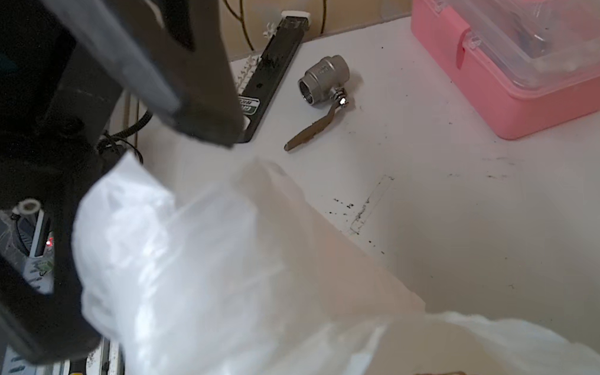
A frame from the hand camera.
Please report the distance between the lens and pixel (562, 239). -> 41.7cm.
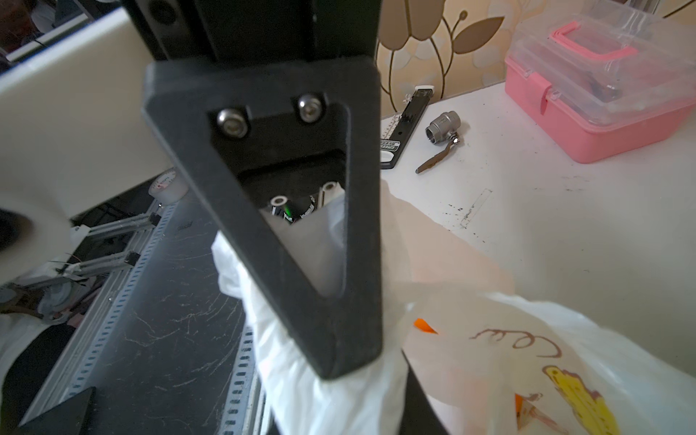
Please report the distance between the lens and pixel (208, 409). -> 36.5cm.
